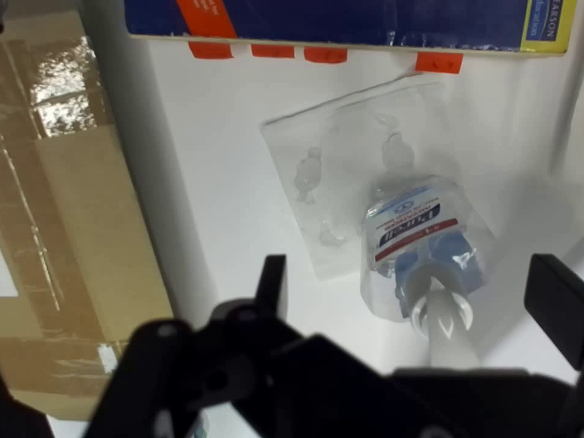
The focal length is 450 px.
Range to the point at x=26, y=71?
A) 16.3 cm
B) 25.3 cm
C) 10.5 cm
B) 25.3 cm
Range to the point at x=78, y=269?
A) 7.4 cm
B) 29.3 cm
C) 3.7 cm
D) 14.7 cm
B) 29.3 cm
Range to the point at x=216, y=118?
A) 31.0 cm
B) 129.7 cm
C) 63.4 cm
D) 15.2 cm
A) 31.0 cm
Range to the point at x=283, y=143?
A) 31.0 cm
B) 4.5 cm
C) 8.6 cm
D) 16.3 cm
A) 31.0 cm
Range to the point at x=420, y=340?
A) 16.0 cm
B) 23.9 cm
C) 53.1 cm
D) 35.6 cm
D) 35.6 cm
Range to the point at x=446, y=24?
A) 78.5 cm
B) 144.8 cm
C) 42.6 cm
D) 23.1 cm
D) 23.1 cm
